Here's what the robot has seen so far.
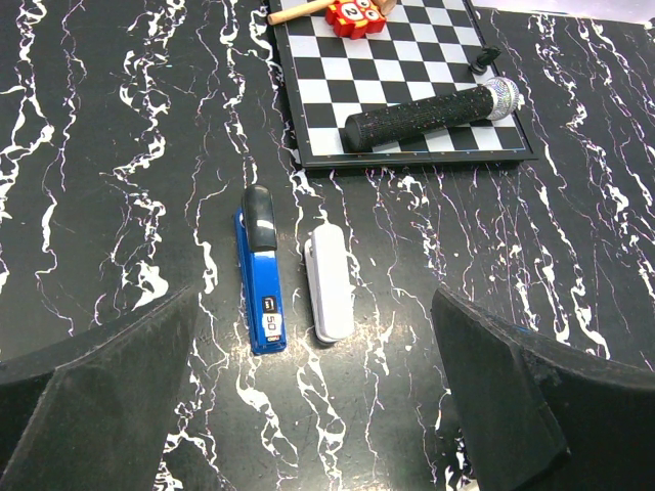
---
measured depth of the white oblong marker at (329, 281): 14.3 in
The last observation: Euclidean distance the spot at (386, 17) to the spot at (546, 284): 16.2 in
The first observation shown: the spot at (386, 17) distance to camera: 21.7 in
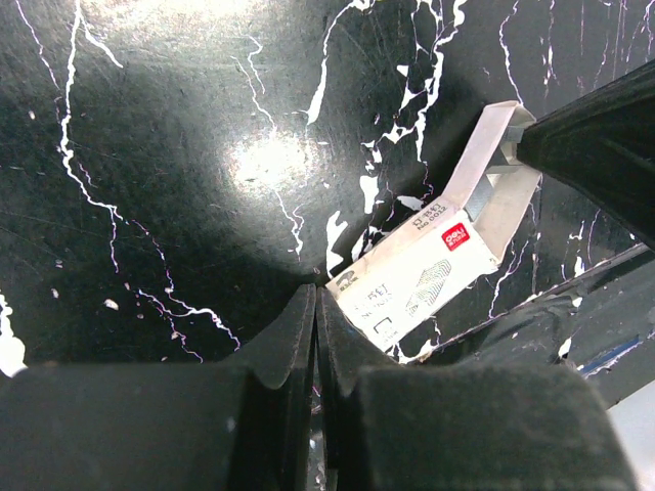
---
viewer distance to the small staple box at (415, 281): 5.6 in
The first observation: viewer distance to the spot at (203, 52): 19.1 in
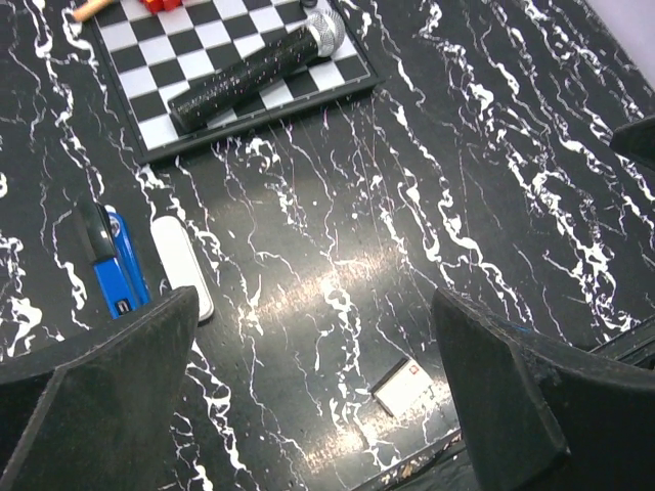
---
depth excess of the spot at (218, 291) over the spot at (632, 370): 14.0 in
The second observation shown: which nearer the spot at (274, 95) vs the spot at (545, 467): the spot at (545, 467)
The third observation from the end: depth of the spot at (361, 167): 18.1 in
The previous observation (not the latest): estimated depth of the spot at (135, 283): 4.9 in
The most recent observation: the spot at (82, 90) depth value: 18.9 in
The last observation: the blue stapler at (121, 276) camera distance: 14.9 in
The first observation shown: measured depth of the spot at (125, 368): 3.8 in
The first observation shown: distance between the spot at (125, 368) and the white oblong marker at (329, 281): 10.7 in
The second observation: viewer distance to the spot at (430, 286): 5.6 in
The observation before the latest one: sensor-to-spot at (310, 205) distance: 5.5 in
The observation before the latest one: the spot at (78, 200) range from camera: 4.3 in
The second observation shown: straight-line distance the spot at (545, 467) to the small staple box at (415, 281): 4.5 in
